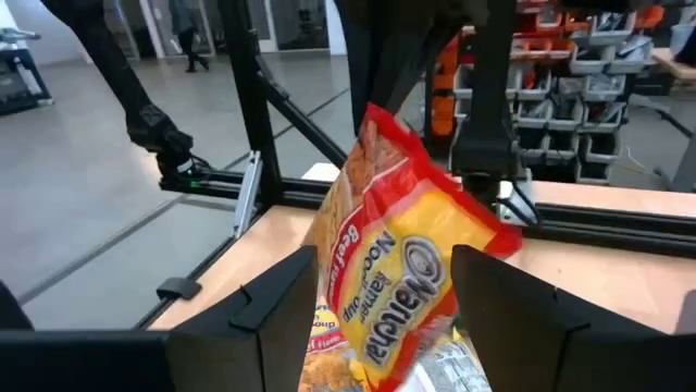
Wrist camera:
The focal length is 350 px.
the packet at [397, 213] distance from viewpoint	148 millimetres
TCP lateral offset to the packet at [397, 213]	right by 9 millimetres
